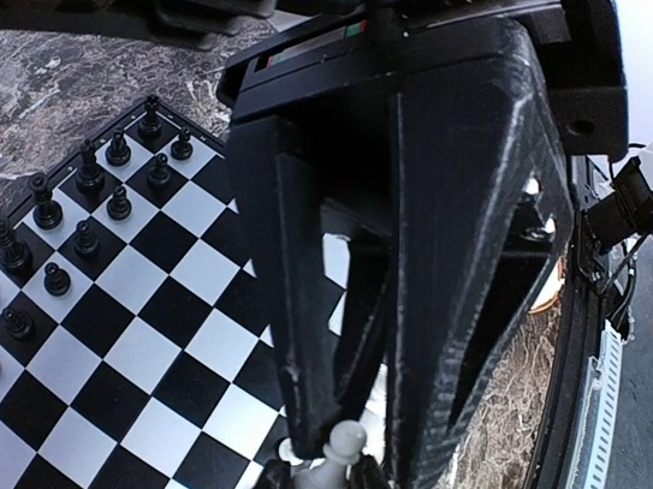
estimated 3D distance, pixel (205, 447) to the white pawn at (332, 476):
5.7 inches
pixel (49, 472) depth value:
5.9 inches
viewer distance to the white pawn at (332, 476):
3.0 inches
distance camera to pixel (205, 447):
7.6 inches
